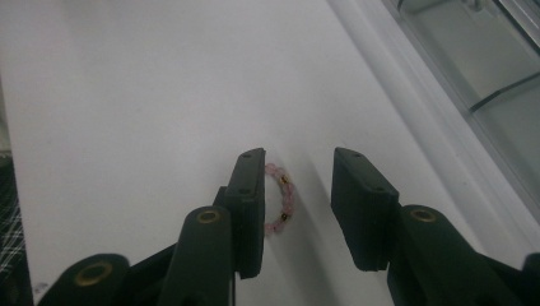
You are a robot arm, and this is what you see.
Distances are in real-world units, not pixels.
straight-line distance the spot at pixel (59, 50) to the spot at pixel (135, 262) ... 113 millimeters
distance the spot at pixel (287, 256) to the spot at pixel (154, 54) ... 114 millimeters
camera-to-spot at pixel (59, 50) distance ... 138 millimeters
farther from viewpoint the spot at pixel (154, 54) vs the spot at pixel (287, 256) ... the spot at pixel (154, 54)
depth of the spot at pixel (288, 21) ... 142 millimeters
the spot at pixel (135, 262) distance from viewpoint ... 109 millimeters
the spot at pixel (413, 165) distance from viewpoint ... 120 millimeters
